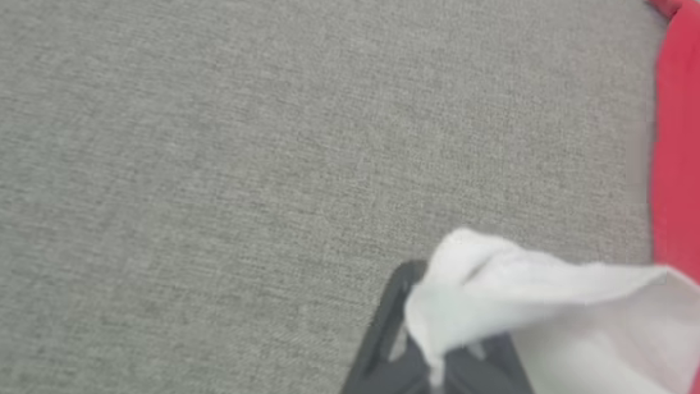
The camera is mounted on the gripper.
Now determine: the point at (138, 333) or the point at (344, 206), which is farther from the camera?

The point at (344, 206).

How much distance separates the camera from the point at (508, 223)?

About 19.2 centimeters.

Distance between the point at (499, 188) and the point at (138, 333) please

About 11.4 centimeters.

More than 40 centimeters between the camera and the point at (133, 149)?

No.

Does the point at (548, 160) sit beyond the 40 centimeters mark from the camera?

No.

Give the depth of the point at (499, 188) relative to the camera.

About 20.3 centimeters.

